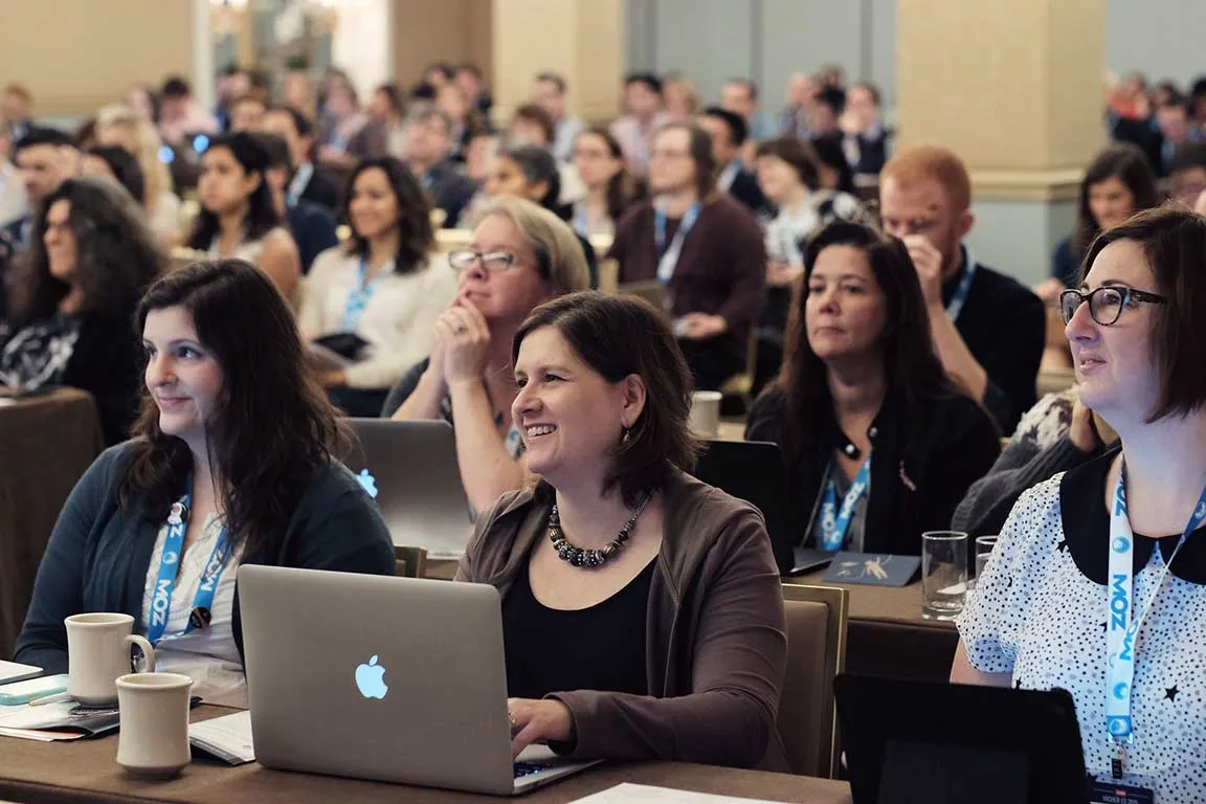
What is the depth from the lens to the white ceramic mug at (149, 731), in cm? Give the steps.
Edges: (153, 672), (154, 776)
Physical span parallel to the image plane ≈ 12.2 cm
Span in pixels = √((154 - 153)² + (776 - 672)²) = 104 px
Focal length ≈ 1860 px
Depth = focal length × physical span / span in pixels = 1860 × 12.2 / 104 = 218.2 cm
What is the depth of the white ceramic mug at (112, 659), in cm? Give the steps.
Edges: (109, 612), (109, 705)
Physical span parallel to the image plane ≈ 12.2 cm
Span in pixels = 705 - 612 = 93 px
Depth = focal length × physical span / span in pixels = 1860 × 12.2 / 93 = 244.0 cm
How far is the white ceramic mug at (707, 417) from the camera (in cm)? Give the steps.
Edges: (706, 391), (703, 439)
Physical span parallel to the image plane ≈ 10.8 cm
Span in pixels = √((706 - 703)² + (439 - 391)²) = 48 px
Depth = focal length × physical span / span in pixels = 1860 × 10.8 / 48 = 418.5 cm
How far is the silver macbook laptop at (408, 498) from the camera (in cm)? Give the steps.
Edges: (428, 422), (428, 558)
Physical span parallel to the image plane ≈ 26.9 cm
Span in pixels = 558 - 422 = 136 px
Depth = focal length × physical span / span in pixels = 1860 × 26.9 / 136 = 367.9 cm
